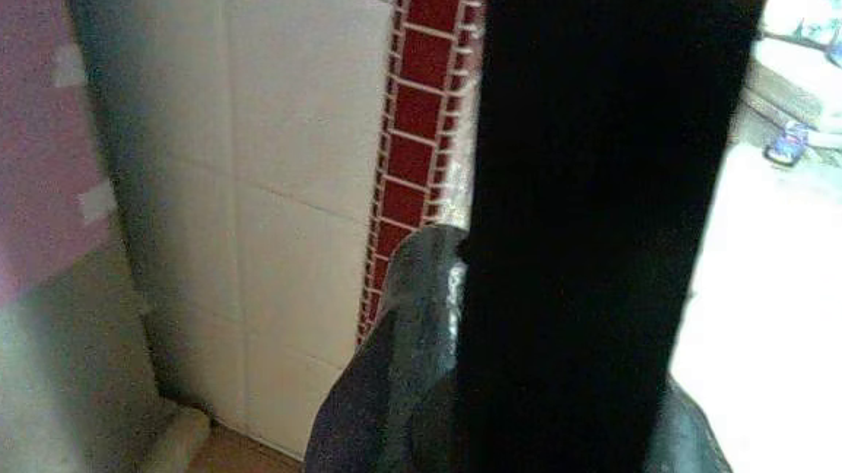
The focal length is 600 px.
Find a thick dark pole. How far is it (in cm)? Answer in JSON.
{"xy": [626, 3], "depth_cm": 4.7}
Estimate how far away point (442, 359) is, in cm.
6.7
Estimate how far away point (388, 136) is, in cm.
57.5
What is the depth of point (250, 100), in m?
0.619
